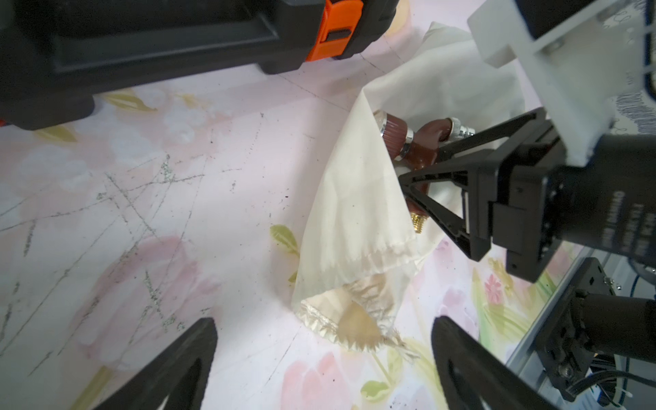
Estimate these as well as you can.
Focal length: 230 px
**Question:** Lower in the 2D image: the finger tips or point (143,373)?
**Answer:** point (143,373)

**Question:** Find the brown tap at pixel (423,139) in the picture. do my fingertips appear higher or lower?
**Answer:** lower

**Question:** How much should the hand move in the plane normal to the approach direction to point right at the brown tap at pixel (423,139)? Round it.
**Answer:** right by 9 cm, up by 4 cm

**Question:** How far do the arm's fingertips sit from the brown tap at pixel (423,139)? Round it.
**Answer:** 17 cm

